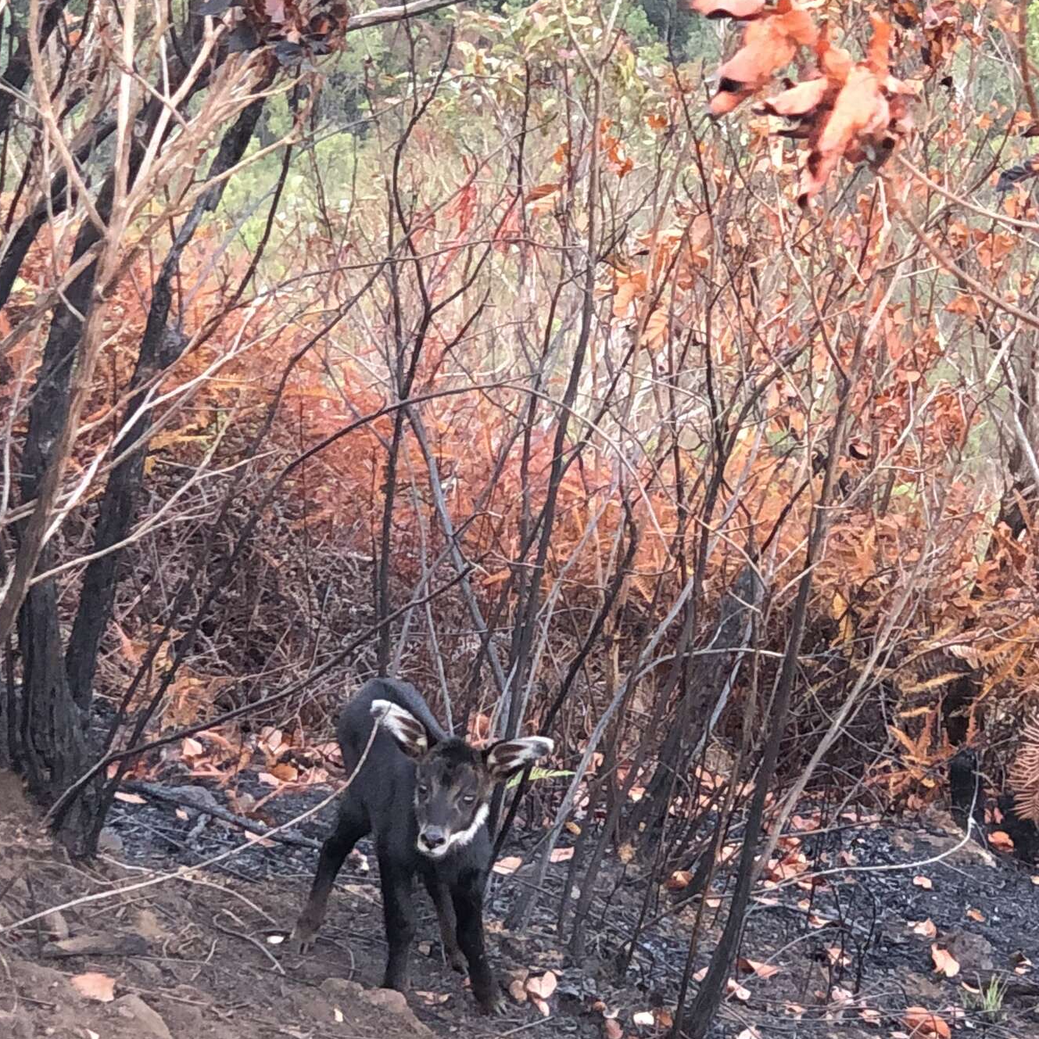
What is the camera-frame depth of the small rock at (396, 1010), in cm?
582.4
